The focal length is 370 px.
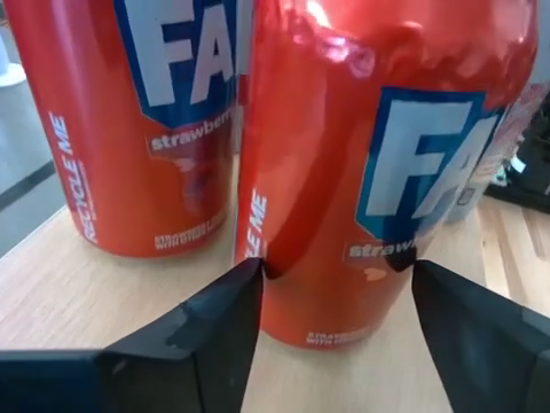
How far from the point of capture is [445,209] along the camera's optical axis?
0.08m

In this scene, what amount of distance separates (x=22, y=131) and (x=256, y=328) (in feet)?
6.97

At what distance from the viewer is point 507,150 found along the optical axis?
174 mm

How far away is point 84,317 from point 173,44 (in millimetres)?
96

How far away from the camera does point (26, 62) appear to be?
103 millimetres

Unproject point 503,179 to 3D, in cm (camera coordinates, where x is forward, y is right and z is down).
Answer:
(46.9, 30.4, -3.6)

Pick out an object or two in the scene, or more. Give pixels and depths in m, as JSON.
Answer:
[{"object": "strawberry fanta can", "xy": [380, 172], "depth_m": 0.071}, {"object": "shelf", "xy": [71, 286], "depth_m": 0.141}]

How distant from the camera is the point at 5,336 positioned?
124 mm

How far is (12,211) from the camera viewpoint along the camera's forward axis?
145.6 centimetres

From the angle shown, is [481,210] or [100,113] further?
[481,210]

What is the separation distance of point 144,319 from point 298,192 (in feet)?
0.28

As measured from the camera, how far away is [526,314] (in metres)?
0.07

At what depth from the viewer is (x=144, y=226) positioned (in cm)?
13.6

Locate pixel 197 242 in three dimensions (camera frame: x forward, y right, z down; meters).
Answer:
(0.153, -0.031, 0.015)

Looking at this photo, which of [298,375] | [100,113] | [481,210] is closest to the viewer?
[100,113]

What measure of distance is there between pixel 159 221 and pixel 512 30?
11.7 centimetres

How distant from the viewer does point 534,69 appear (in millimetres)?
139

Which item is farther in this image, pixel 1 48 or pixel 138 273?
pixel 1 48
